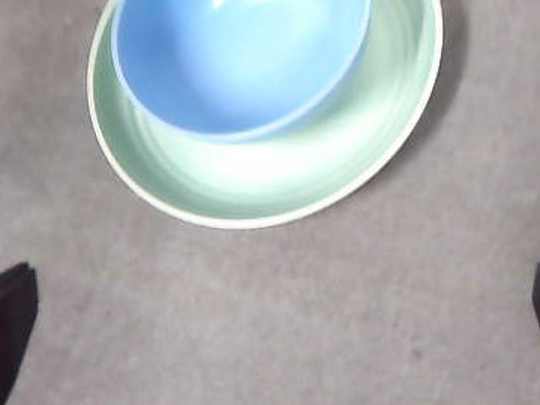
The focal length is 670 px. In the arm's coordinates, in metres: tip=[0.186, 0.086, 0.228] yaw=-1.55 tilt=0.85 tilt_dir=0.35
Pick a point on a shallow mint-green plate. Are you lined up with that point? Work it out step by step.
Shallow mint-green plate: pixel (267, 182)
Spot straight below the gripper: (447, 369)
Gap right in the picture ≈ -0.085 m
Gap up in the picture ≈ 0.095 m
Picture right, in the arm's axes = (cos(yaw), sin(yaw)) = (cos(-1.55), sin(-1.55)) = (0.021, -1.000)
Picture up, in the arm's axes = (-sin(yaw), cos(yaw)) = (1.000, 0.021)
Move = gap right × picture right + gap up × picture up = -0.085 × (0.021, -1.000) + 0.095 × (1.000, 0.021) = (0.093, 0.087) m
New position = tip + move = (0.186, 0.086) + (0.093, 0.087) = (0.279, 0.173) m
Distance to move = √(0.093² + 0.087²) = 0.127 m
Lined up (within 0.02 m)? 0.127 ≥ 0.02, so no
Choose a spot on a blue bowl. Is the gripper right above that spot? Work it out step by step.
Blue bowl: pixel (240, 21)
Spot straight below the gripper: (447, 369)
Gap right in the picture ≈ -0.101 m
Gap up in the picture ≈ 0.194 m
Picture right, in the arm's axes = (cos(yaw), sin(yaw)) = (cos(-1.55), sin(-1.55)) = (0.021, -1.000)
Picture up, in the arm's axes = (-sin(yaw), cos(yaw)) = (1.000, 0.021)
Move = gap right × picture right + gap up × picture up = -0.101 × (0.021, -1.000) + 0.194 × (1.000, 0.021) = (0.192, 0.105) m
New position = tip + move = (0.186, 0.086) + (0.192, 0.105) = (0.378, 0.191) m
Distance to move = √(0.192² + 0.105²) = 0.219 m
Lined up (within 0.02 m)? 0.219 ≥ 0.02, so no
